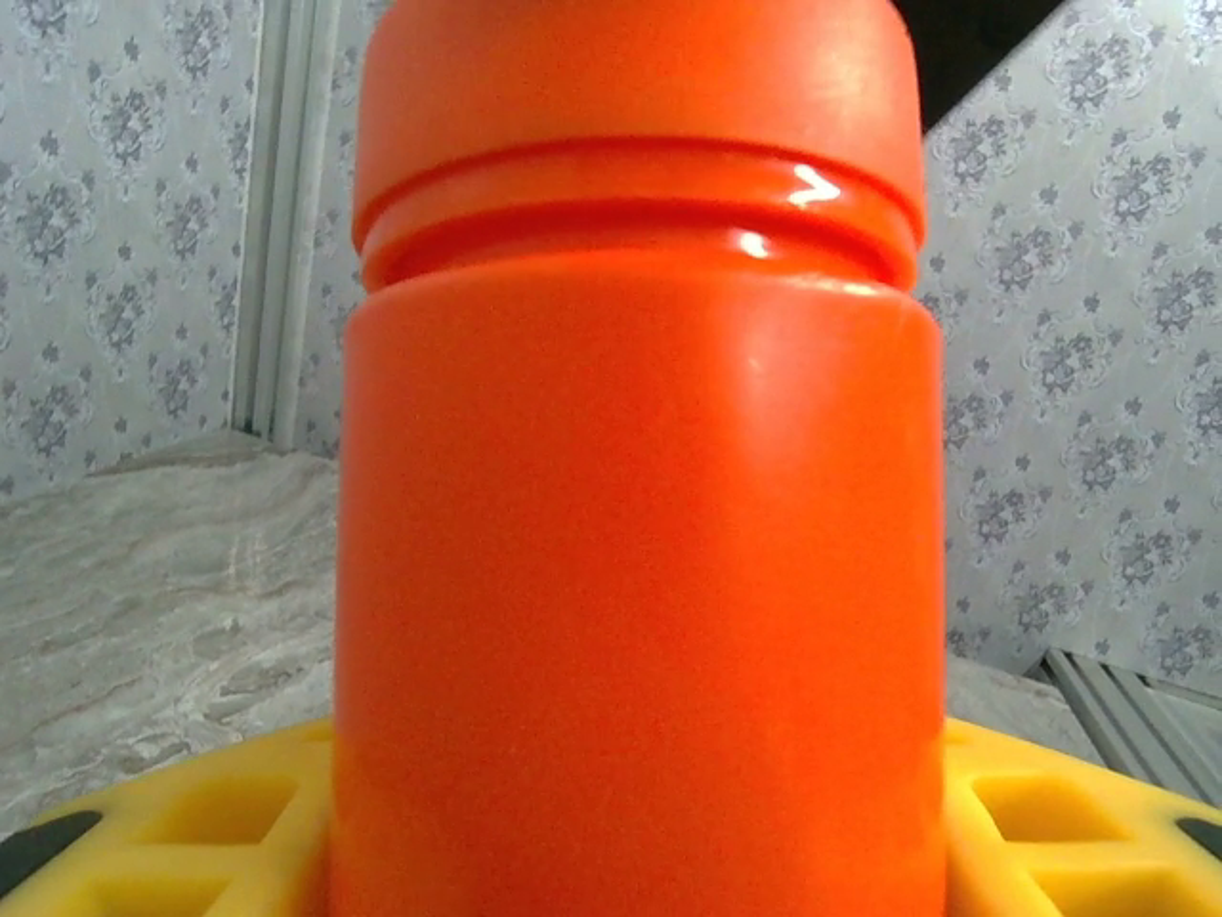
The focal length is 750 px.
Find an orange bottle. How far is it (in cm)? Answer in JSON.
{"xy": [638, 639], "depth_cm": 5.2}
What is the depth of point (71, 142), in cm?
46.0
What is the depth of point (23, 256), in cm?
45.0
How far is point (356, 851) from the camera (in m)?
0.06
